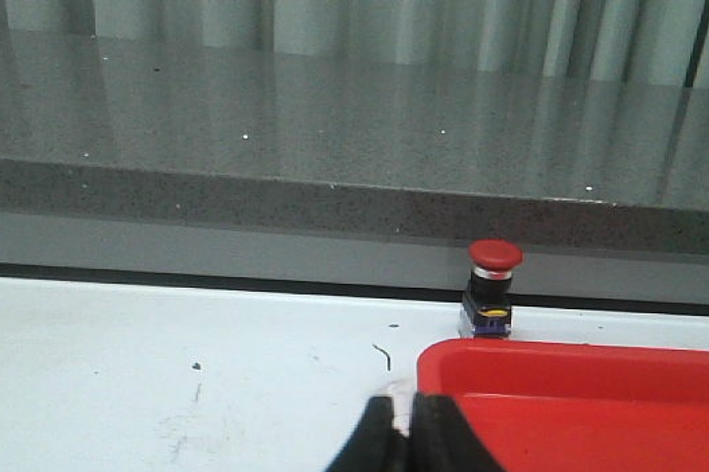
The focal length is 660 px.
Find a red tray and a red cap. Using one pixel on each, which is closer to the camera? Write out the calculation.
Red tray: pixel (689, 464), depth ≈ 38.6 cm
Red cap: pixel (491, 254), depth ≈ 45.6 cm
Comparison: 38.6 < 45.6
Answer: red tray
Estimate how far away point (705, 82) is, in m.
1.073
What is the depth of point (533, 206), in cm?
51.4
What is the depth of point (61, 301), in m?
0.495
